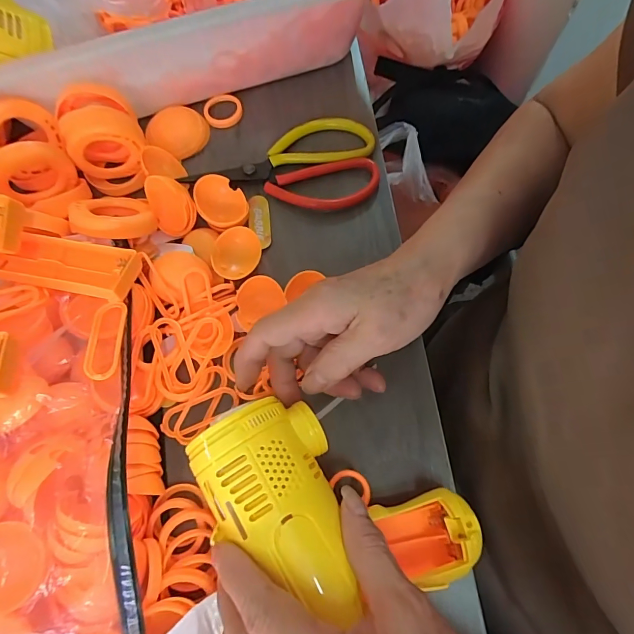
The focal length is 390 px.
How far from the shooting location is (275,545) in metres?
0.180

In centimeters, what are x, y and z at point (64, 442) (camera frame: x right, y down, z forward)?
(-14.0, 7.0, 21.6)

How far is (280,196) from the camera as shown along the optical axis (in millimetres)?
328

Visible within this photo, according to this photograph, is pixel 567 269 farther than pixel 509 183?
No

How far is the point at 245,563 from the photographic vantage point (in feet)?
0.566

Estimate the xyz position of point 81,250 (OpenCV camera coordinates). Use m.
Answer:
(-0.160, -0.045, 0.266)

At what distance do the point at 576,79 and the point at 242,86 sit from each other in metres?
0.268

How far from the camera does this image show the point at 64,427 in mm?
218

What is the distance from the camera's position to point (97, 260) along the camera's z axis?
26.8cm

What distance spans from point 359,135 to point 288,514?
302 millimetres

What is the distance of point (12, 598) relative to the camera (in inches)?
7.07

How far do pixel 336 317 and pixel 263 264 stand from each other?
0.391ft

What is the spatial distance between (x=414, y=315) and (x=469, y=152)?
0.466 m

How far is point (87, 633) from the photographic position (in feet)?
0.601

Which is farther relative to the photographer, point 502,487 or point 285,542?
point 502,487

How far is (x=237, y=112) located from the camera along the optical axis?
0.360 metres

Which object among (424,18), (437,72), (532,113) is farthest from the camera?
(437,72)

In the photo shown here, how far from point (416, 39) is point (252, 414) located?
0.555 m

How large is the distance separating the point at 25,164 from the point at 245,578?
1.002 feet

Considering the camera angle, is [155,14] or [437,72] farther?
[437,72]

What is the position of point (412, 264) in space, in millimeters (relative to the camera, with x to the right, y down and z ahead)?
(52, -29, 218)

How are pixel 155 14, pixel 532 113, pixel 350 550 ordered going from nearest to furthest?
pixel 350 550, pixel 532 113, pixel 155 14

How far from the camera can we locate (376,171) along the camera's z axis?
0.323m
